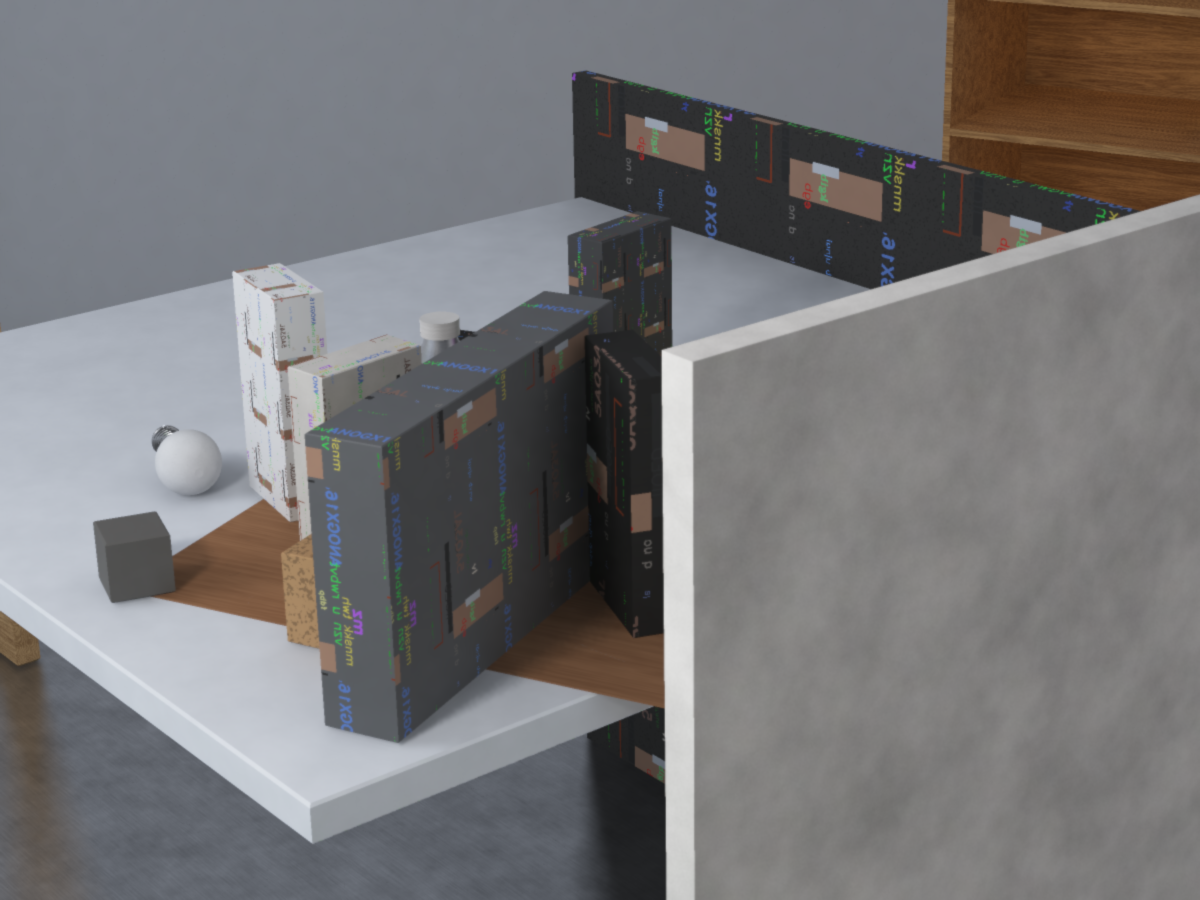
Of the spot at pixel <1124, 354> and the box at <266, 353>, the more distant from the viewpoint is the box at <266, 353>.
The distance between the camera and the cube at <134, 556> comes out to 1.64 m.
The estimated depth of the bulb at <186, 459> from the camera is 1.81 m.
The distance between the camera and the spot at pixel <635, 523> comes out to 1.55 m.
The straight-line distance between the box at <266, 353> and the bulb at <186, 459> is 0.12 m.
